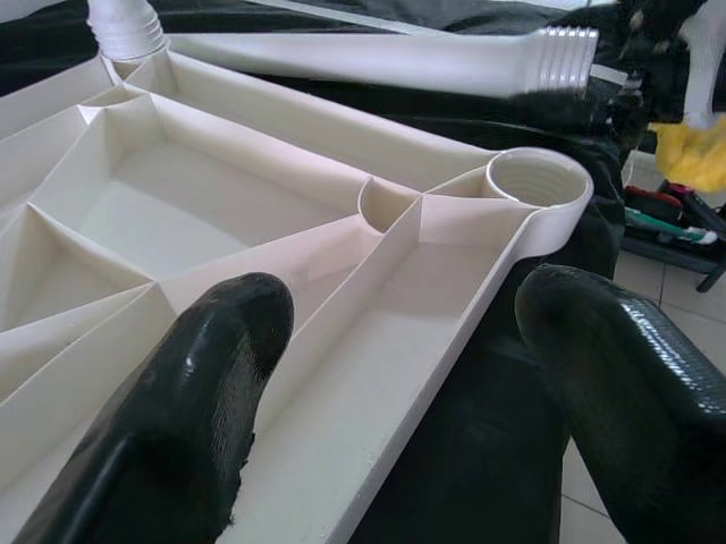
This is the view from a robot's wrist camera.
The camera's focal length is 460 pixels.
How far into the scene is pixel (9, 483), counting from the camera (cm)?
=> About 17.0cm from the camera.
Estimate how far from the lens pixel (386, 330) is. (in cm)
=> Pixel (386, 330) sits about 21.0cm away.
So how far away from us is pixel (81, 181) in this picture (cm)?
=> Looks like 27.8cm.
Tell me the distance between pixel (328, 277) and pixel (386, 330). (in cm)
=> roughly 4.4cm
